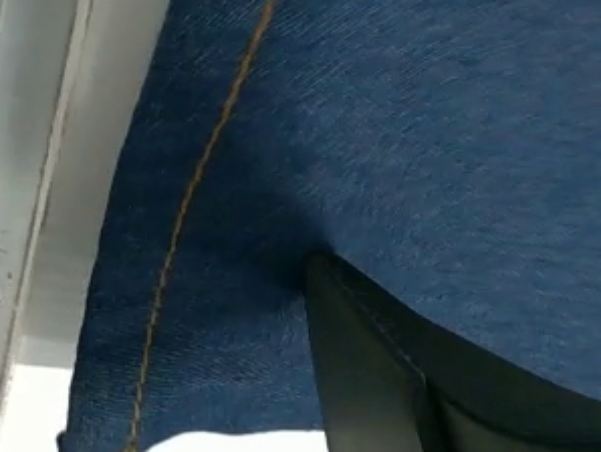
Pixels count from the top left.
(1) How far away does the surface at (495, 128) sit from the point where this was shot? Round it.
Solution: 0.14 m
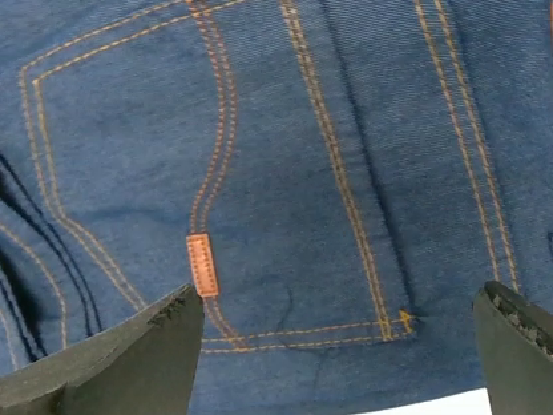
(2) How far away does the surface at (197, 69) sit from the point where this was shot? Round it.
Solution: 0.20 m
